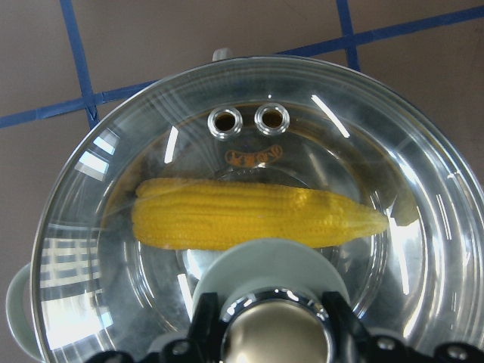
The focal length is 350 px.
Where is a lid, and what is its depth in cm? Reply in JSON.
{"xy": [293, 134], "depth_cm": 23.6}
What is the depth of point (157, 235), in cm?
23.3
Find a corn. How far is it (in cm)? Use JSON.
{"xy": [178, 213], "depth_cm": 23.0}
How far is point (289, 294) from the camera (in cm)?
13.4
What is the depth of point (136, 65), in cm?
31.5
